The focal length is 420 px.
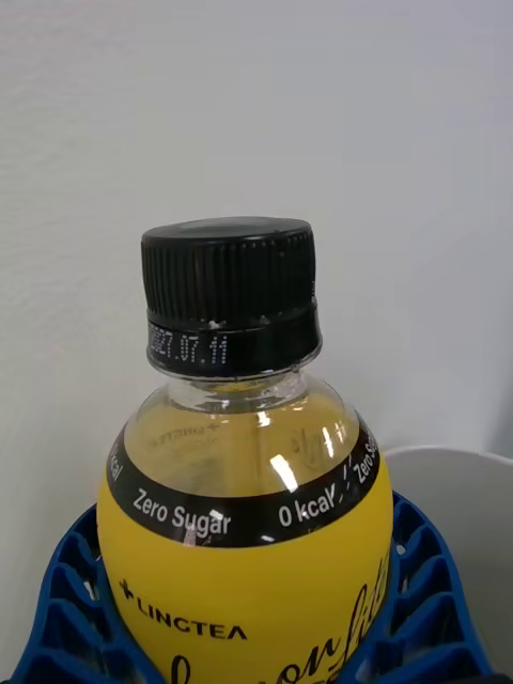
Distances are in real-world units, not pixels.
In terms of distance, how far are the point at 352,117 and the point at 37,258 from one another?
0.203 m

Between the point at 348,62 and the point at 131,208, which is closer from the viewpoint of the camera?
the point at 131,208

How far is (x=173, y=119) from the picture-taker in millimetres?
178

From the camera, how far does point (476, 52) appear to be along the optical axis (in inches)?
12.83

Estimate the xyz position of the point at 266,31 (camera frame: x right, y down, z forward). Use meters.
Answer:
(0.006, -0.151, 0.201)

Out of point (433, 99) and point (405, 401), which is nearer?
point (433, 99)

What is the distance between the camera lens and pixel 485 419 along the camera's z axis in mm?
549

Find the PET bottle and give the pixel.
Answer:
[241,557]

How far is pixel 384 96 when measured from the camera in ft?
0.888

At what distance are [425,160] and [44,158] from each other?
277 mm

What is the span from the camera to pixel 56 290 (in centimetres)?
16.0

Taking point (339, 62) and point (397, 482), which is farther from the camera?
point (397, 482)

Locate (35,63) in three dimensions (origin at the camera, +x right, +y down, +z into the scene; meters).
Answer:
(-0.074, -0.095, 0.141)

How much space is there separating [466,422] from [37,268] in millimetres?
507

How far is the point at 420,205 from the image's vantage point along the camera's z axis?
0.328 m

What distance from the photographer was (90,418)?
0.591 feet

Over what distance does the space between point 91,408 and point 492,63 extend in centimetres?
40.5

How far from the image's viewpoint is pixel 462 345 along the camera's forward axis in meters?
0.447
